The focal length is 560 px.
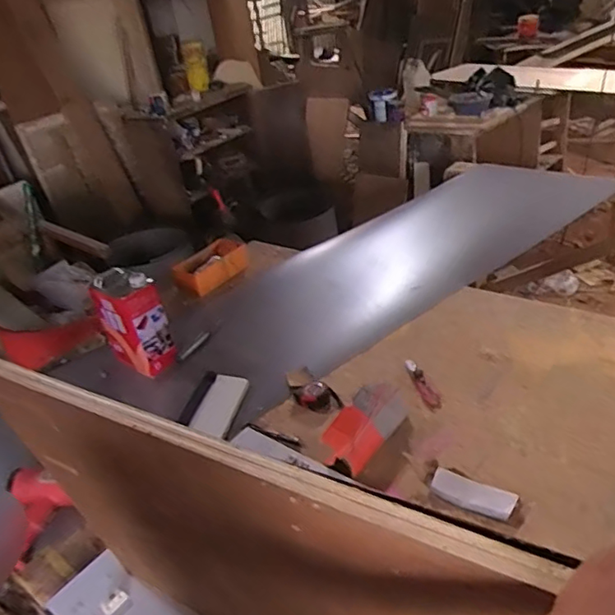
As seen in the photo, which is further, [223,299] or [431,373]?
[223,299]

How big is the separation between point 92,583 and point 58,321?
177.5 cm

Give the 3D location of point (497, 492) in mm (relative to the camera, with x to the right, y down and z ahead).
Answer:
(328, 318, 960)

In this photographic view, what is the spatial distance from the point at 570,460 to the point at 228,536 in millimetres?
701

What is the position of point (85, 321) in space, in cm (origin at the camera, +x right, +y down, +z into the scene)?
(-92.6, 5.6, 234.1)

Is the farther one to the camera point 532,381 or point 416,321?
point 416,321

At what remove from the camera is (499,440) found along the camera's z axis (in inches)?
42.80

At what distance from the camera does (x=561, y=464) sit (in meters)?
1.022

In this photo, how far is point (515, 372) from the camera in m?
1.240

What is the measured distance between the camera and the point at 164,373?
152.8cm

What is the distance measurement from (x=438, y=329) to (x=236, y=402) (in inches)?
21.97

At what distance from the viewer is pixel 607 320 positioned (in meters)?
1.372

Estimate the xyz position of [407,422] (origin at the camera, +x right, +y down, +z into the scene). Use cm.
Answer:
(20.9, 24.0, 117.0)

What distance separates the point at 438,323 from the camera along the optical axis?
1488mm

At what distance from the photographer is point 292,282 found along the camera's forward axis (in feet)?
6.330

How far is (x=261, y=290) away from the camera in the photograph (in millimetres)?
1909

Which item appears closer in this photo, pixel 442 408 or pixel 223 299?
pixel 442 408

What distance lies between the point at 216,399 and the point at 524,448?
0.678 m

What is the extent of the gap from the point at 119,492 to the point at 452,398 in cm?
75.5

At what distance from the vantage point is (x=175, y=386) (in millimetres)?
1522

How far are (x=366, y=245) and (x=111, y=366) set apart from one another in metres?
0.963

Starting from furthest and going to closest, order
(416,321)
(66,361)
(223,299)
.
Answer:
(223,299), (66,361), (416,321)

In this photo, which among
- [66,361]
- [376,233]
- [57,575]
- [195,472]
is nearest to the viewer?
[195,472]
